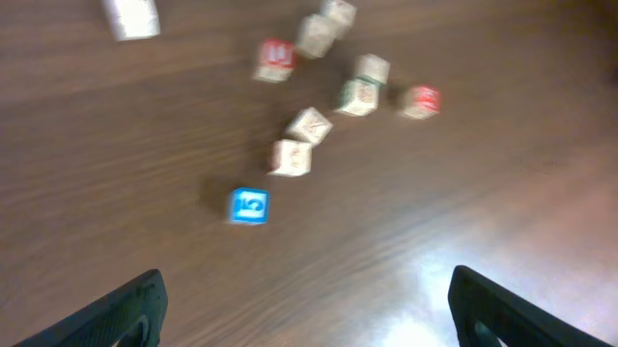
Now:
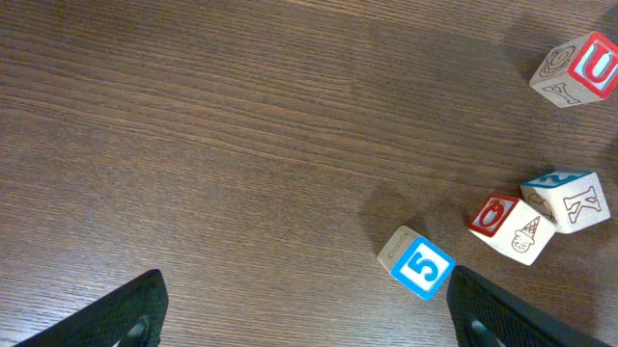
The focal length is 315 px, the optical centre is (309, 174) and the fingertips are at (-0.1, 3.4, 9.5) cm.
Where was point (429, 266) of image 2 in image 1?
[255, 201]
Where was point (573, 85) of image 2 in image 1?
[275, 68]
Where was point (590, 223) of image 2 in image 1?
[325, 132]
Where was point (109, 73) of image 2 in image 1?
out of view
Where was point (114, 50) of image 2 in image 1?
out of view
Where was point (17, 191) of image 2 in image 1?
out of view
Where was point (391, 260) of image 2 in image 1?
[231, 213]
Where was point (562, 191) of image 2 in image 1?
[302, 124]
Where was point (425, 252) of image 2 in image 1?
[248, 195]
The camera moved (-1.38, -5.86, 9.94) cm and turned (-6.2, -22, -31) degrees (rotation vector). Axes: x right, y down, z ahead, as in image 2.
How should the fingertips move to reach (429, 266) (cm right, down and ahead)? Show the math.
Match in image 1: (255, 201)
Lens distortion: small
Without the rotation = (255, 201) rotated by (6.2, 22, 31) degrees = (375, 169)
Shift in y = 169 − 266 = -97 px
Pixels from centre = 169 − 174 = -5 px
Depth = (focal length × move down − pixels from centre × move ahead) / shift = (315 × (-5.86) − (-5) × 9.94) / (-97) = (-1845.9 − (-49.7)) / (-97) = -1796.2 / (-97) = 18.5 cm
Right of the camera = (x − centre x) × depth / focal length = (429 − 309) × 18.5 / 315 = 7.0 cm
Down from the camera = (y − centre y) × depth / focal length = (266 − 174) × 18.5 / 315 = 5.4 cm
From the fingertips = (right, down, depth) − fingertips = (7.0, 5.4, 18.5) − (-0.1, 3.4, 9.5) = (7.1, 2.0, 9.0) cm
If I closed now, would that point be between the fingertips? no
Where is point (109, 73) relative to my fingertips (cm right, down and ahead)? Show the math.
Match in image 1: out of view, so can't triangulate
Depth ≈ 20.3 cm
Right of the camera ≈ -13.1 cm
Down from the camera ≈ -6.6 cm
From the fingertips = (right, down, depth) − fingertips = (-13.1, -6.6, 20.3) − (-0.1, 3.4, 9.5) = (-13.0, -10.0, 10.8) cm
If I closed now, would that point be between the fingertips? no
